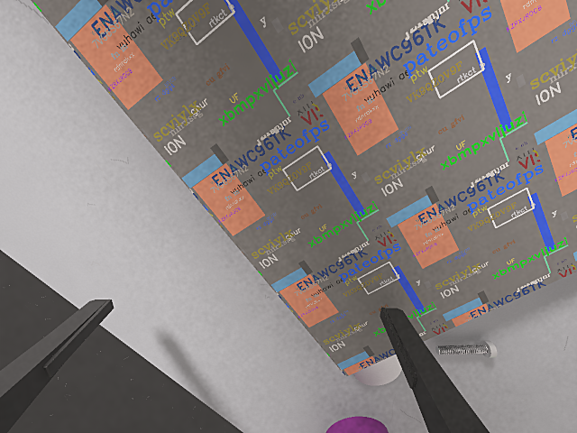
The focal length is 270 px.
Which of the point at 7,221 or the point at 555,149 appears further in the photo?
the point at 7,221

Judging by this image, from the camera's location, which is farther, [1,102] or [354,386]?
[354,386]

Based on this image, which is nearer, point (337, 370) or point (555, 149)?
point (555, 149)

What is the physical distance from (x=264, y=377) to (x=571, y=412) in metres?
0.177

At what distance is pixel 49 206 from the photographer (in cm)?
10.8

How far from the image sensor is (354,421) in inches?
5.98

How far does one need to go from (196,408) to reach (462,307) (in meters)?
0.583

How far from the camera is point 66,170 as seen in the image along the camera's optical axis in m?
0.103

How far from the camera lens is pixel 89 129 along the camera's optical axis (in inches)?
3.82

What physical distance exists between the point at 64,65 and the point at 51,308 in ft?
1.592

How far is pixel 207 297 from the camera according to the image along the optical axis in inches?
4.88

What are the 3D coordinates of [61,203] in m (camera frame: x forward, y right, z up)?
(0.107, -0.091, 0.005)

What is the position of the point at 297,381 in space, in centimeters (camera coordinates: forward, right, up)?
(14.4, 0.5, -8.9)

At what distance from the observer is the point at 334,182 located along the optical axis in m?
0.091

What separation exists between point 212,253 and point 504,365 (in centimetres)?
16.0

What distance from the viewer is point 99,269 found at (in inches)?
4.67

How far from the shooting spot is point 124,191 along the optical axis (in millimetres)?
106

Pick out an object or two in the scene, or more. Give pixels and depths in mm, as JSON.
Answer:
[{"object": "coin", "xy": [380, 372], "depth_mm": 139}, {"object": "book", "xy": [360, 144], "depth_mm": 87}, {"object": "bolt", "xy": [475, 348], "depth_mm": 129}]
